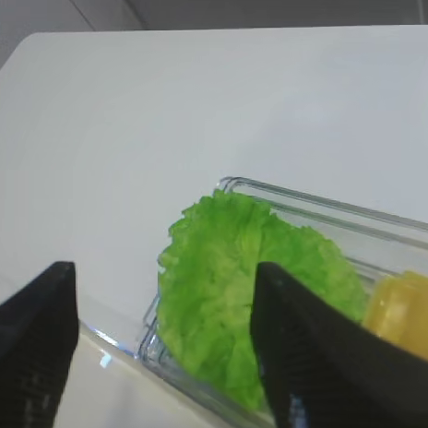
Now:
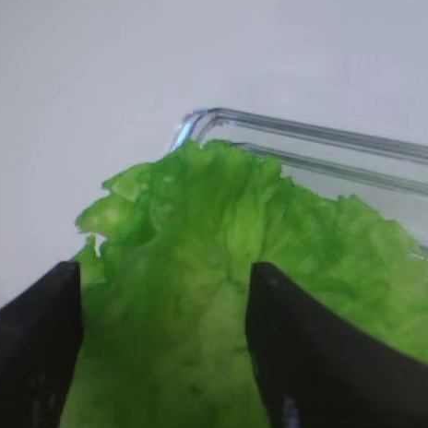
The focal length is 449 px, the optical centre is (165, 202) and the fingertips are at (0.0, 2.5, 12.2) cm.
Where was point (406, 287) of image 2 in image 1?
[335, 273]
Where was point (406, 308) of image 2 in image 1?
[335, 283]
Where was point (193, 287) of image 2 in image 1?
[220, 267]
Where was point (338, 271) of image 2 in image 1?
[301, 264]
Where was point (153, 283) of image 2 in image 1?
[198, 261]
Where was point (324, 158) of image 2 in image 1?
[294, 206]
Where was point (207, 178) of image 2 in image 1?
[227, 208]
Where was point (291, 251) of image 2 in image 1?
[275, 253]
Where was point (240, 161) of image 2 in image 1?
[246, 202]
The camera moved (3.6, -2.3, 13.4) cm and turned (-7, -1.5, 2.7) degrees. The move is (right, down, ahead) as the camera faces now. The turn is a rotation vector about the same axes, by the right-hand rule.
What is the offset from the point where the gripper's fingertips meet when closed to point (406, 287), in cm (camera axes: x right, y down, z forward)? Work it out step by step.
In image 1: (335, 273)
Lens distortion: small
Without the rotation = (335, 273) rotated by (7, 1.5, -2.7) degrees = (349, 210)
Shift in y = 210 - 287 = -77 px
Pixels from centre = 210 - 202 = 8 px
Depth = (focal length * move down - pixels from centre * move ahead) / shift = (449 * (-2.3) - 8 * 13.4) / (-77) = (-1032.7 - 107.2) / (-77) = -1139.9 / (-77) = 14.8 cm
Right of the camera = (x - centre x) * depth / focal length = (406 - 165) * 14.8 / 449 = 7.9 cm
Down from the camera = (y - centre y) * depth / focal length = (287 - 202) * 14.8 / 449 = 2.8 cm
Offset = (right, down, depth) - fingertips = (7.9, 2.8, 14.8) - (0.0, 2.5, 12.2) = (7.9, 0.3, 2.6) cm
Would closing now pinch that exact spot? no
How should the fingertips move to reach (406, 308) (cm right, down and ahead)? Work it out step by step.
In image 1: (335, 283)
Lens distortion: small
Without the rotation = (335, 283) rotated by (7, 1.5, -2.7) degrees = (349, 220)
Shift in y = 220 - 308 = -88 px
Pixels from centre = 220 - 202 = 18 px
Depth = (focal length * move down - pixels from centre * move ahead) / shift = (449 * (-2.3) - 18 * 13.4) / (-88) = (-1032.7 - 241.2) / (-88) = -1273.9 / (-88) = 14.5 cm
Right of the camera = (x - centre x) * depth / focal length = (406 - 165) * 14.5 / 449 = 7.8 cm
Down from the camera = (y - centre y) * depth / focal length = (308 - 202) * 14.5 / 449 = 3.4 cm
Offset = (right, down, depth) - fingertips = (7.8, 3.4, 14.5) - (0.0, 2.5, 12.2) = (7.8, 0.9, 2.3) cm
Would closing now pinch that exact spot? no
